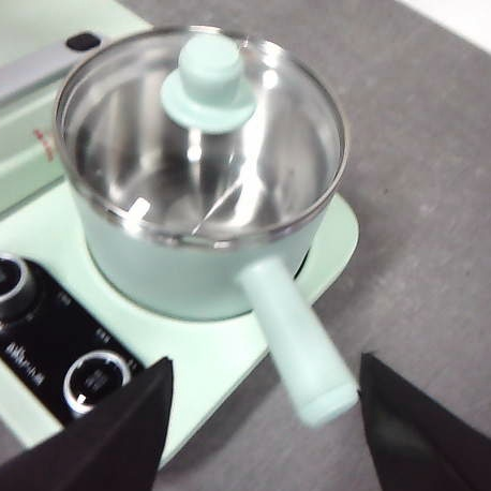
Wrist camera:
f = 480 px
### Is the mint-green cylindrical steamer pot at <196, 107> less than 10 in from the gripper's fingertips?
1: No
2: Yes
2

